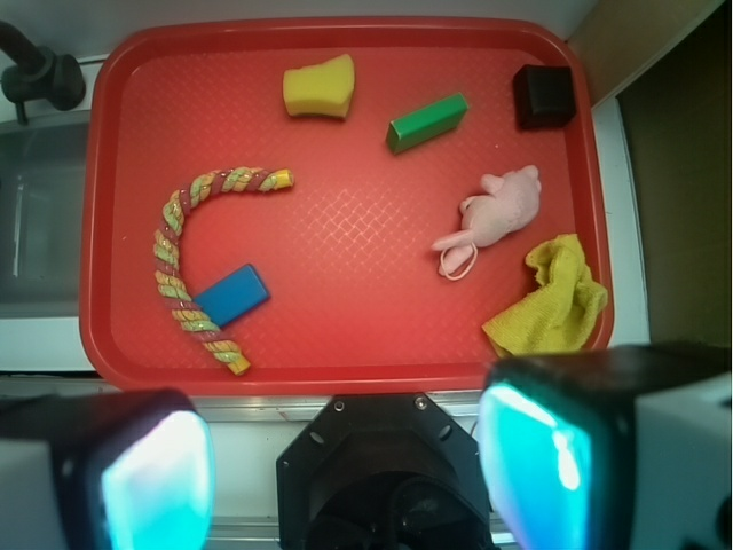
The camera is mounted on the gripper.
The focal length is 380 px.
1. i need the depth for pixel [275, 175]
29.9 centimetres, roughly.
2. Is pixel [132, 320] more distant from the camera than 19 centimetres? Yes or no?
Yes.
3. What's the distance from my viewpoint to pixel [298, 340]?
29.7 centimetres or so.
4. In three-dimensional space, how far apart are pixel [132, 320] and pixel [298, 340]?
My estimate is 13.4 centimetres.
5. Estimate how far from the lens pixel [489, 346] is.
Maybe 29.8 centimetres.
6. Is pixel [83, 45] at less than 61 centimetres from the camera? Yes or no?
Yes.
